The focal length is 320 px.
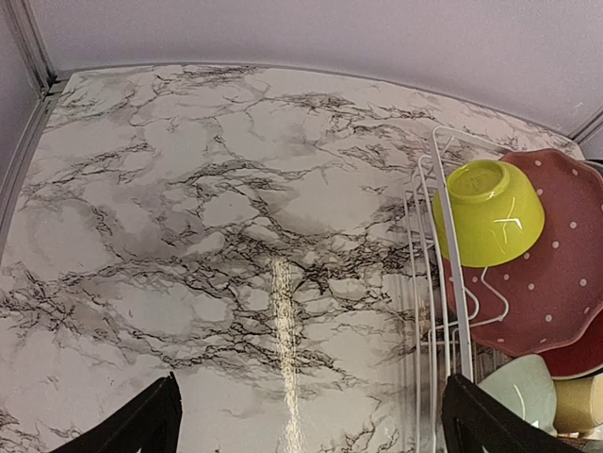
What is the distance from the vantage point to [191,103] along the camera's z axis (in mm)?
370

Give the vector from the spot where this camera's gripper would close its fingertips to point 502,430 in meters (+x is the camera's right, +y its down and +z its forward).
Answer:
(0.046, -0.006, -0.037)

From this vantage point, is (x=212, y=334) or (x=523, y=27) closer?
(x=212, y=334)

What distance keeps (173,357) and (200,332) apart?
0.033 metres

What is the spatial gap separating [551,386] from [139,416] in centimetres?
29.7

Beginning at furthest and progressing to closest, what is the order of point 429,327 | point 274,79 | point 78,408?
point 274,79
point 429,327
point 78,408

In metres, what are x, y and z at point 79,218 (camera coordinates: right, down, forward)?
(-0.242, -0.015, 0.278)

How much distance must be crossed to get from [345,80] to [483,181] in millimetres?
299

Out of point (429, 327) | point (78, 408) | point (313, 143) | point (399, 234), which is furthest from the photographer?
point (313, 143)

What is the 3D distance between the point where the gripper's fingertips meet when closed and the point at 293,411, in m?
0.192

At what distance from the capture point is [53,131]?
0.310 m

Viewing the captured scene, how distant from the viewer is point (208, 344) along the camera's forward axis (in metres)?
0.262

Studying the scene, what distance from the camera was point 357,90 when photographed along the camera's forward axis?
1.464 feet

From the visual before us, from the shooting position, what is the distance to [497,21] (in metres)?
0.372

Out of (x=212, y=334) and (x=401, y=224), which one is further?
(x=401, y=224)

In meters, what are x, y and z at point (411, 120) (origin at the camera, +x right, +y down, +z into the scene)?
(0.157, -0.170, 0.444)

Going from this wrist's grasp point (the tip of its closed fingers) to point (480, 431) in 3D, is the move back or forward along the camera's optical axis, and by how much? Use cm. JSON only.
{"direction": "back", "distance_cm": 2.8}

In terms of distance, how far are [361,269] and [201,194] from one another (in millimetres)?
184

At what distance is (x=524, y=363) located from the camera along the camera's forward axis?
0.198m

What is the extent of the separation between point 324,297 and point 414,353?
0.110 m

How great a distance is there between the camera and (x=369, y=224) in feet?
1.146

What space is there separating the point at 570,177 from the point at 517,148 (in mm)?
338

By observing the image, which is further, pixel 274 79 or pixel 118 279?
pixel 274 79

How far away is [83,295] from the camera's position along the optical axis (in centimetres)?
25.0

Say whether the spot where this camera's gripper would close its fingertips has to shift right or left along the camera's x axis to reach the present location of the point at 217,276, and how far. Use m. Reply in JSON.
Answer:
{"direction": "left", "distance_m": 0.086}

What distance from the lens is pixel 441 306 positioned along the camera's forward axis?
32.3 cm

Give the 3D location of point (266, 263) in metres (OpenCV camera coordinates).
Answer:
(-0.040, 0.030, 0.305)
